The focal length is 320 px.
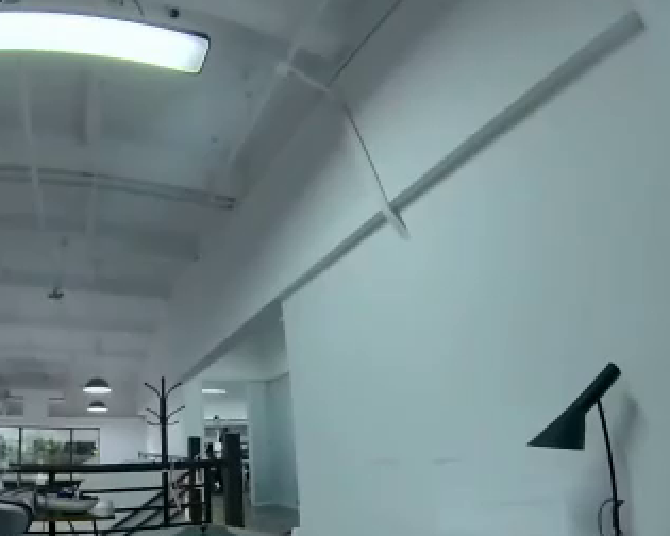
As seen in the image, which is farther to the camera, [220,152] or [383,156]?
[220,152]

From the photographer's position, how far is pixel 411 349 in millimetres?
1421

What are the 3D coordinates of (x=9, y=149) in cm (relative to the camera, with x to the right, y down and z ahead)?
(-238.5, -119.9, 176.0)

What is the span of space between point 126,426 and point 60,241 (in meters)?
3.455

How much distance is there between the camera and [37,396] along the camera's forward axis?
139.45 inches

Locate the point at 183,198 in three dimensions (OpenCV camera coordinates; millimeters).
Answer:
(-1327, -704, 2824)

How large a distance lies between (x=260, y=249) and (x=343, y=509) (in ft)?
6.299

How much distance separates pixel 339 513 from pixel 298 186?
2031mm

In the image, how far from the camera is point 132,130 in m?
2.207

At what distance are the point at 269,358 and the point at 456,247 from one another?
434.1 cm

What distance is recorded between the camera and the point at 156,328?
5367 millimetres

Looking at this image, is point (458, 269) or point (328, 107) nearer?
point (458, 269)

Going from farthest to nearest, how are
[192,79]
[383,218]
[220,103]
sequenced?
[220,103] > [192,79] > [383,218]

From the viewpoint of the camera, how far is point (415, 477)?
1.203 metres

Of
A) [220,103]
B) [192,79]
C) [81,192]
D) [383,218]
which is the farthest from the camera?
[81,192]

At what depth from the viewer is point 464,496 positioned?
3.394 feet

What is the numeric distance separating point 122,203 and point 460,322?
320.2 centimetres

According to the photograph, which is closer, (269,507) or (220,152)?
(220,152)

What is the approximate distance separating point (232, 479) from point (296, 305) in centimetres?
187.2

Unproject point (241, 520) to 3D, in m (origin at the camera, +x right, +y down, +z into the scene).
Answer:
(-0.727, 2.369, 2.347)

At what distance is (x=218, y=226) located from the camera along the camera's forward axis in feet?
11.344

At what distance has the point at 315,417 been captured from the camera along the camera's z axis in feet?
5.795

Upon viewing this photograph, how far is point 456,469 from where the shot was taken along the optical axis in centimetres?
110.2
